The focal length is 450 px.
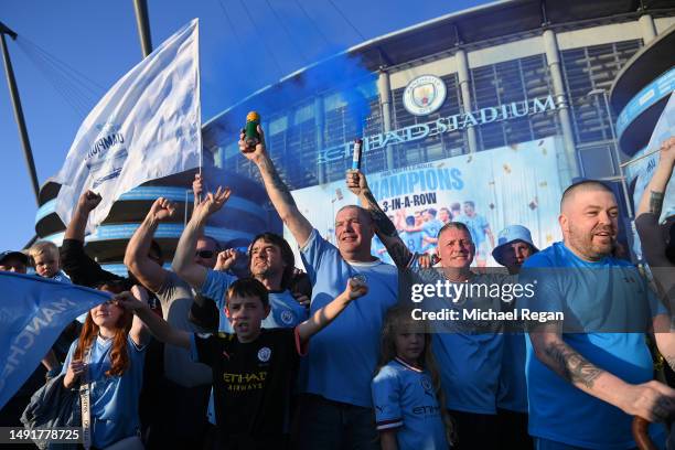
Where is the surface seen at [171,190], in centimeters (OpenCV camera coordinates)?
(-1026, -215, 2805)

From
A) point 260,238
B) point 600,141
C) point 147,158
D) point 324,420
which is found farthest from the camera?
point 600,141

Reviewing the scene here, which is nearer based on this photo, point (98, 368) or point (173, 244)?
point (98, 368)

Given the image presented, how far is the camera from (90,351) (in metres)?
2.70

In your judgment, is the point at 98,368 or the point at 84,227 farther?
the point at 84,227

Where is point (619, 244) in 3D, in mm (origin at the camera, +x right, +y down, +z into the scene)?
(1511, 104, 2434)

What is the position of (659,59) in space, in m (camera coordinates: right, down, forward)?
(11.88, -6.13, 16.77)

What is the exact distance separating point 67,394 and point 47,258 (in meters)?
1.53

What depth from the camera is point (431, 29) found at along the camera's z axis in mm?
25219

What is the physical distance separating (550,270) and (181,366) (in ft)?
7.04

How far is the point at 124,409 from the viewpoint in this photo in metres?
2.57

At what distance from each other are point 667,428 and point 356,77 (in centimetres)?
2717

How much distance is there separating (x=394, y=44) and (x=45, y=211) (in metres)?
25.7

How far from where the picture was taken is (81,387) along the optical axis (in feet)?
8.47

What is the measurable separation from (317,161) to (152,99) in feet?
69.7

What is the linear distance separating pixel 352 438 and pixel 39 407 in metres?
1.78

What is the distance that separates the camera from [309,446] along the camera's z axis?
2264mm

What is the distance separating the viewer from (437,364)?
2.49 m

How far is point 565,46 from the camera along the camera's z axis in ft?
75.9

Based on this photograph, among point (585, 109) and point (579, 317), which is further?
point (585, 109)

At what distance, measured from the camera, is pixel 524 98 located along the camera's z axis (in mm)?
22750

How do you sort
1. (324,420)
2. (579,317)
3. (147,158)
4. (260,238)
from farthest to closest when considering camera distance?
(147,158), (260,238), (324,420), (579,317)

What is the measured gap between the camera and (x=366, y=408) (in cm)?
233
